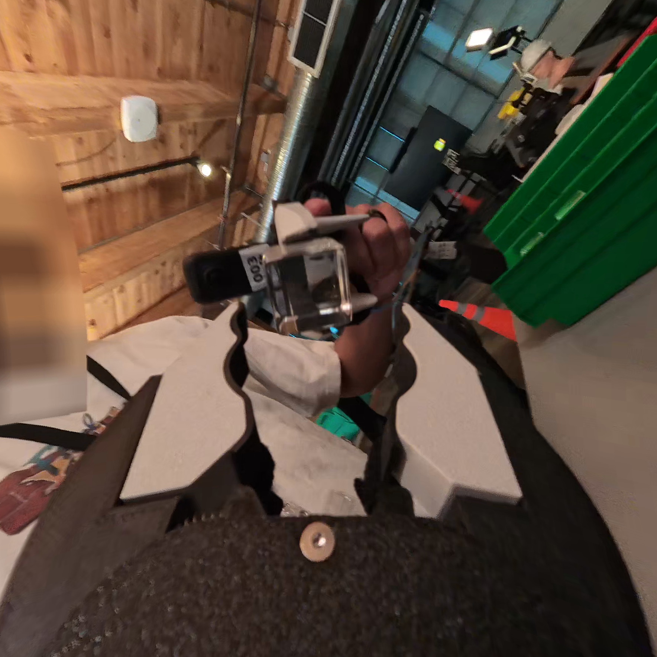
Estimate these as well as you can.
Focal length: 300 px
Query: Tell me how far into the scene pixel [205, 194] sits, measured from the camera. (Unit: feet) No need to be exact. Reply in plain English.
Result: Roughly 12 feet.
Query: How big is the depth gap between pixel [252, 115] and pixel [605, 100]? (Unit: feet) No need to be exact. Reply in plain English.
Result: That's about 10 feet.
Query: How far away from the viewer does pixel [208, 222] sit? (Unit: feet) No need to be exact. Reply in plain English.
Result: Somewhere near 12 feet.
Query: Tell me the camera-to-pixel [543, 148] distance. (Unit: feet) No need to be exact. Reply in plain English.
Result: 4 feet from the camera.
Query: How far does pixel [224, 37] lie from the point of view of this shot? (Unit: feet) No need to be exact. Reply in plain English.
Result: About 9 feet from the camera.
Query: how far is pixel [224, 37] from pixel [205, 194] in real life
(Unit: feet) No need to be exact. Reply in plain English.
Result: Roughly 5 feet in a straight line.
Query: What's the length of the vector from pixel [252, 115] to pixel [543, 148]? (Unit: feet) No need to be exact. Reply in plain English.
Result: Just about 10 feet.
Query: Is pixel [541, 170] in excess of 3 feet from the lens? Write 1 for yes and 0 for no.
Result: 0
